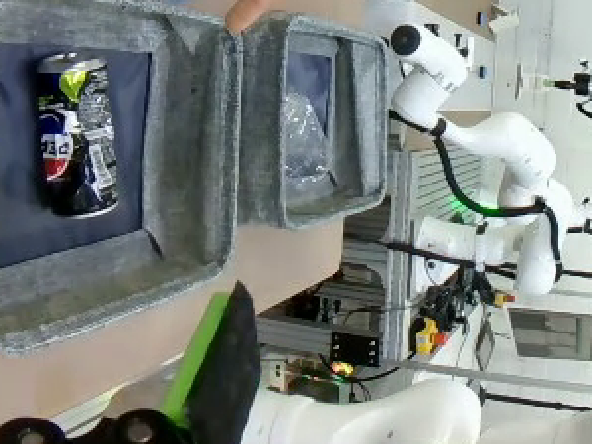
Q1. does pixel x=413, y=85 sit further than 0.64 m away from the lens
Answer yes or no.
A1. Yes

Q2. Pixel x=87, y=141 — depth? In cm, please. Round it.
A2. Approximately 50 cm

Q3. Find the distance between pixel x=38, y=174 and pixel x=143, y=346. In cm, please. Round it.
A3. Approximately 22 cm

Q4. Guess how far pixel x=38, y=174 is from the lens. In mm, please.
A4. Approximately 514 mm

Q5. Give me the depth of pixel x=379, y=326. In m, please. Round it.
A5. Approximately 2.06 m

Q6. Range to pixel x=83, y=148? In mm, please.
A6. Approximately 497 mm

